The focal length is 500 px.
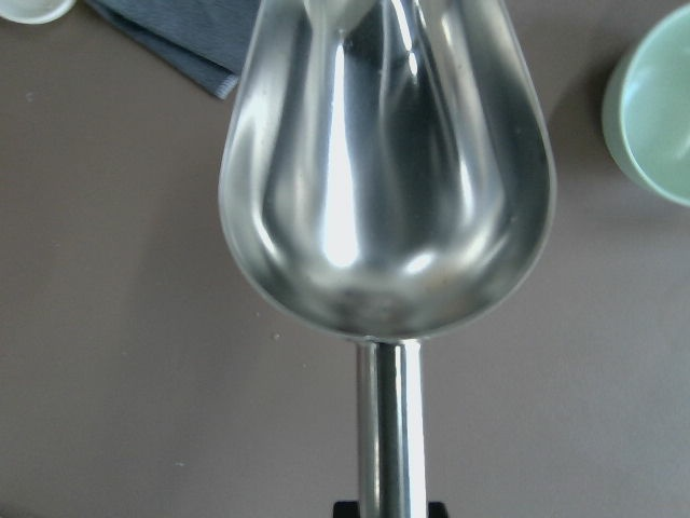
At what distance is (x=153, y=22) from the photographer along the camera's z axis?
323 mm

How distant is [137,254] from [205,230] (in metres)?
0.052

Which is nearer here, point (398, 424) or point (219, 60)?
point (398, 424)

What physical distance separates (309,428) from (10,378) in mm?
226

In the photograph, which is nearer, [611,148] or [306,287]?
[306,287]

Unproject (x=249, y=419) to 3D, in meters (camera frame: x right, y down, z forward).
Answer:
(-0.075, 0.126, 0.388)

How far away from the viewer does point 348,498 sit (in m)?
0.407

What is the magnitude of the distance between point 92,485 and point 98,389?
0.080m

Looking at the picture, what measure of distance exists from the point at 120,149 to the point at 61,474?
9.95 inches

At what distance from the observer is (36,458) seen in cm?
37.9

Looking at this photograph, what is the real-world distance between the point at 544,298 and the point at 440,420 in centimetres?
12.8

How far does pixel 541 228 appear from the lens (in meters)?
0.189

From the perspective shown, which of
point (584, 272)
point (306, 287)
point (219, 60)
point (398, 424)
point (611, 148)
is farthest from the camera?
point (584, 272)

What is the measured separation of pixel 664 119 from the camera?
371 millimetres

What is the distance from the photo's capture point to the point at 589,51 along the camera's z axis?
362 mm

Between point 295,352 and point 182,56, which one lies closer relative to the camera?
point 182,56

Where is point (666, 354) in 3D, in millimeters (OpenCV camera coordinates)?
(264, 80, 409)

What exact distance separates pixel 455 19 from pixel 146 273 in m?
0.276

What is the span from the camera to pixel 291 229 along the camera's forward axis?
140 mm

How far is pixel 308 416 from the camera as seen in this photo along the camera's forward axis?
39.2 cm

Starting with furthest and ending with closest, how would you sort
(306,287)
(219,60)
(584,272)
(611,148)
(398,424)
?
(584,272) > (611,148) > (219,60) > (306,287) > (398,424)

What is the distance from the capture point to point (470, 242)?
146 mm

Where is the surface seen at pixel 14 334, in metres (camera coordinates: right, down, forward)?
(-0.242, 0.056, 0.363)
